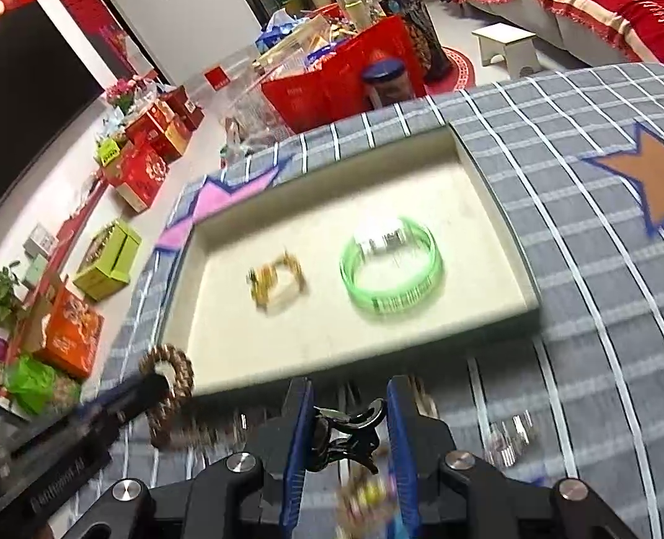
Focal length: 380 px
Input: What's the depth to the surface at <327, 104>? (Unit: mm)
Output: approx. 730 millimeters
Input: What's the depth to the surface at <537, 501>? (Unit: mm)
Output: approx. 59 millimeters
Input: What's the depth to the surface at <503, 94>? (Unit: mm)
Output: approx. 381 millimeters
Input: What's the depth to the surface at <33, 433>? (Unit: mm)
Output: approx. 155 millimeters
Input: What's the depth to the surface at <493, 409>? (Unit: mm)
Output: approx. 192 millimeters
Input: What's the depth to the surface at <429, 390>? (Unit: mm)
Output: approx. 217 millimeters
